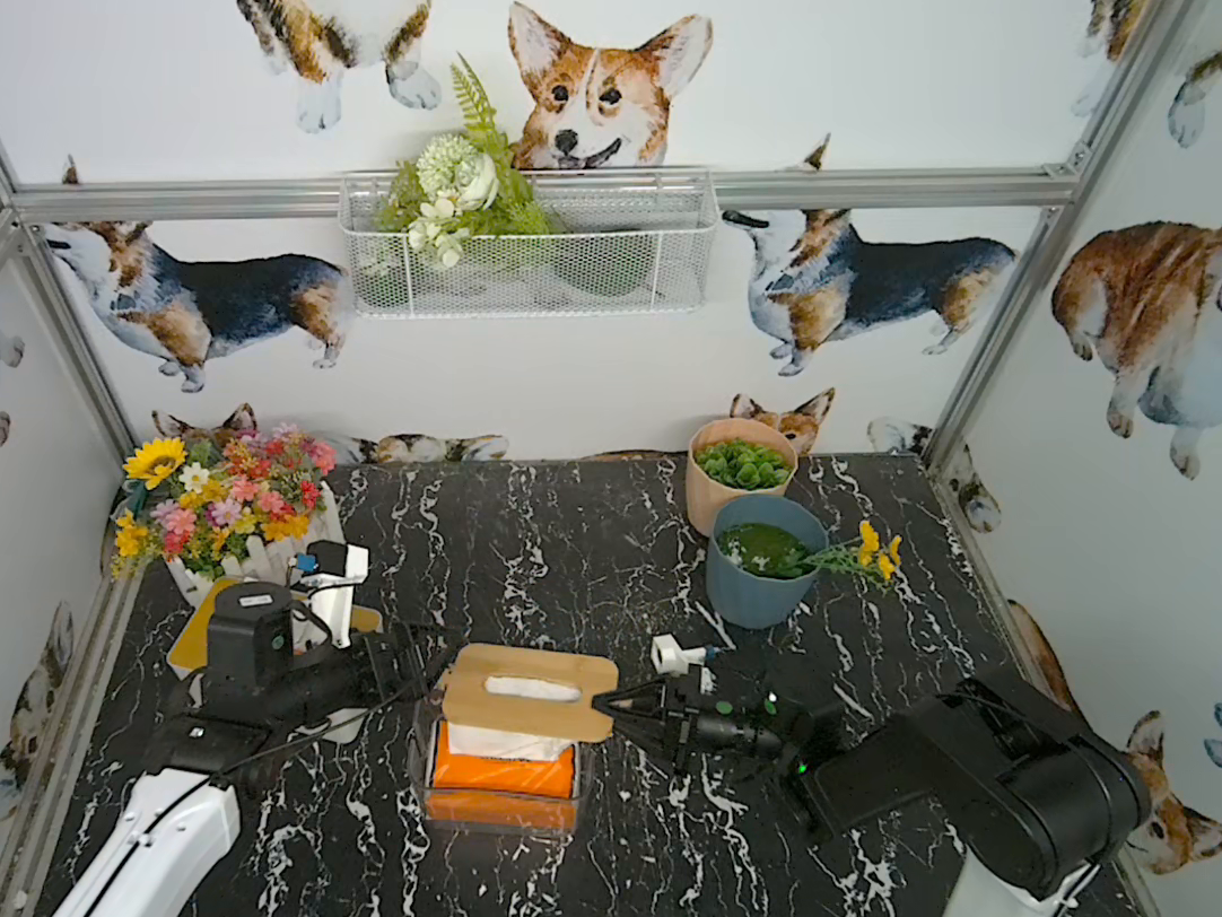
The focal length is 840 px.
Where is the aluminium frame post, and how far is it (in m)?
(1075, 186), 0.935 m
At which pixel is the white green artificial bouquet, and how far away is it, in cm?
(457, 186), 80.1 cm
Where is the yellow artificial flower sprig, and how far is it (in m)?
(862, 556), 0.933 m
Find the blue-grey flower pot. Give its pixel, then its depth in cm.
(758, 568), 103.1 cm
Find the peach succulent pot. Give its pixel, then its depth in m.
(725, 459), 1.069 m
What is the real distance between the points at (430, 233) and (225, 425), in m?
0.537
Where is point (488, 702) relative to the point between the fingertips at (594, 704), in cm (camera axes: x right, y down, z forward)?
-10.6, 0.0, 0.5
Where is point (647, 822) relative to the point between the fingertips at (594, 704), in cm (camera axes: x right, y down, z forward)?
6.2, 13.7, 5.6
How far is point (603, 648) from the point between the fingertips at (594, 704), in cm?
19.9
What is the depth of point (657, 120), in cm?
91.2
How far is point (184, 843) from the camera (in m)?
0.520
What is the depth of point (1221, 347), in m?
0.800
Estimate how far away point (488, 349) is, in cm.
113.0
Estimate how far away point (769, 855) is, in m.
0.875
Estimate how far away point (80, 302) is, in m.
1.055
